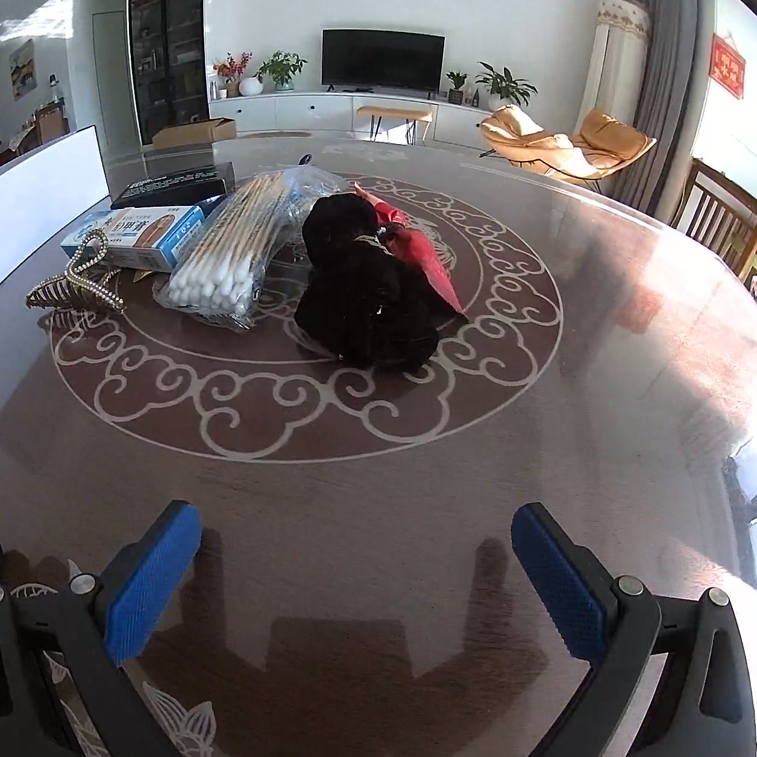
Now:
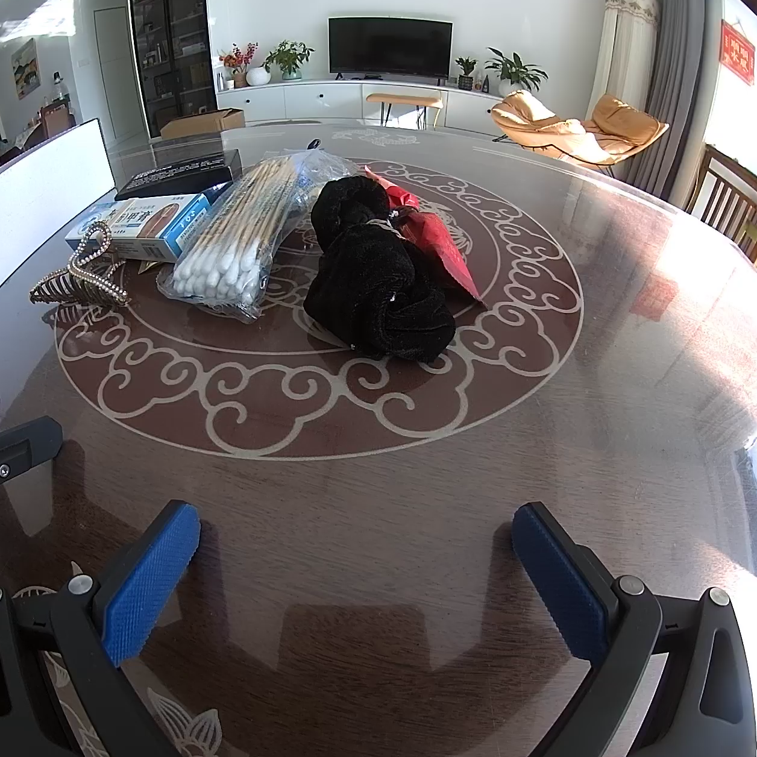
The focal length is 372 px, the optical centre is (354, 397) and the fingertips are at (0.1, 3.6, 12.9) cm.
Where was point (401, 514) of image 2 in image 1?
[386, 513]
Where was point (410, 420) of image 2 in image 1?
[395, 426]
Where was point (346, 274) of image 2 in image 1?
[336, 288]
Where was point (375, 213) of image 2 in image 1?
[364, 230]
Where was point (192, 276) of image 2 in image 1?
[187, 287]
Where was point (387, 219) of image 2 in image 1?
[375, 235]
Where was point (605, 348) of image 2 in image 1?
[588, 358]
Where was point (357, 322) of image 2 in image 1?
[345, 333]
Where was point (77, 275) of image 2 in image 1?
[74, 282]
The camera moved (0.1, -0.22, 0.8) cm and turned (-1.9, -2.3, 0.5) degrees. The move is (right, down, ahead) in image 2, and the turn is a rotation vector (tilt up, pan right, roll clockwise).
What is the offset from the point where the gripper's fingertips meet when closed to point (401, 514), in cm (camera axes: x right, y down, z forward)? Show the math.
Same point in image 1: (386, 513)
Lens distortion: small
Without the rotation = (386, 513) rotated by (1.9, 2.3, -0.5) degrees = (402, 500)
Parallax in y = 500 - 514 = -14 px
Pixels from centre = 500 - 397 = 103 px
Depth = (focal length × move down - pixels from centre × move ahead) / parallax = (372 × (-0.22) - 103 × 0.8) / (-14) = (-81.84 - 82.4) / (-14) = -164.24 / (-14) = 11.7 cm
Right of the camera = (x - centre x) × depth / focal length = (401 - 354) × 11.7 / 372 = 1.5 cm
Down from the camera = (y - centre y) × depth / focal length = (514 - 397) × 11.7 / 372 = 3.7 cm
From the fingertips = (right, down, depth) - fingertips = (1.5, 3.7, 11.7) - (0.1, 3.6, 12.9) = (1.4, 0.1, -1.2) cm
Would the fingertips close on that exact spot? yes
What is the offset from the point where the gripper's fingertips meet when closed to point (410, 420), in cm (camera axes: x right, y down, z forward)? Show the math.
Same point in image 1: (395, 426)
Lens distortion: small
Without the rotation = (395, 426) rotated by (1.9, 2.3, -0.5) degrees = (410, 413)
Parallax in y = 413 - 420 = -7 px, too small to triangulate
Depth ≈ 14.0 cm
Right of the camera = (x - centre x) × depth / focal length = (410 - 354) × 14.0 / 372 = 2.1 cm
Down from the camera = (y - centre y) × depth / focal length = (420 - 397) × 14.0 / 372 = 0.9 cm
From the fingertips = (right, down, depth) - fingertips = (2.1, 0.9, 14.0) - (0.1, 3.6, 12.9) = (2.0, -2.7, 1.1) cm
Would the fingertips close on that exact spot? no
